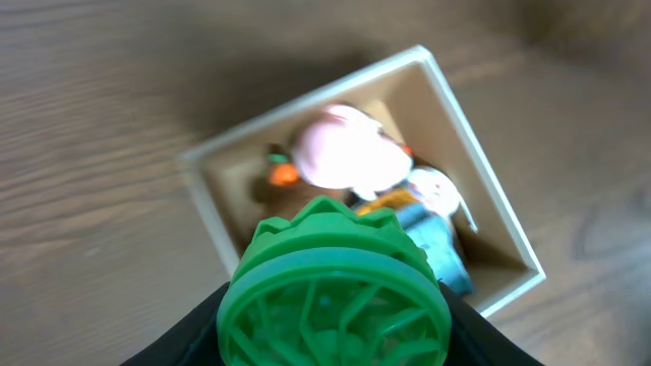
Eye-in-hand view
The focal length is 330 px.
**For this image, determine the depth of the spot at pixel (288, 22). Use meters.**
0.332m or so.

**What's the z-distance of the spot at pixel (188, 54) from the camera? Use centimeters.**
Depth: 31.3cm.

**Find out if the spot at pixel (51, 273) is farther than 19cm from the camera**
Yes.

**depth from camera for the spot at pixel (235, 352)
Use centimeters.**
Roughly 7.3cm from the viewpoint.

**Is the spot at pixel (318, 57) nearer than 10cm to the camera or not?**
No.

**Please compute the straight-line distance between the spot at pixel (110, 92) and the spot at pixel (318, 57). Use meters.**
0.197m

